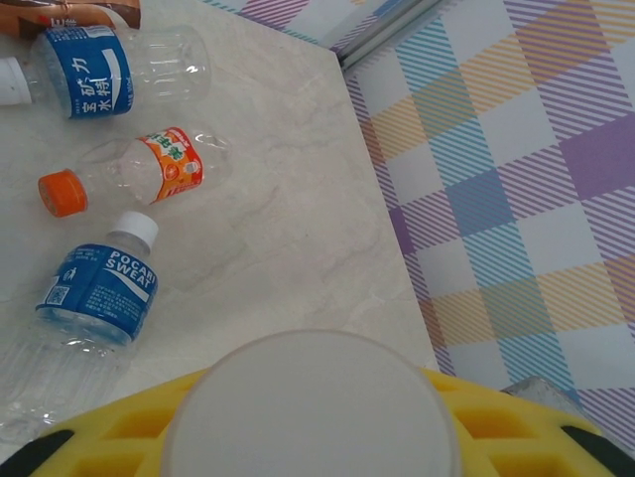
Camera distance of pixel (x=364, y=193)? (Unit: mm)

614

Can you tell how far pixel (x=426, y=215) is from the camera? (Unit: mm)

685

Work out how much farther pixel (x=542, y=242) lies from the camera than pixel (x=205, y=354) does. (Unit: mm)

229

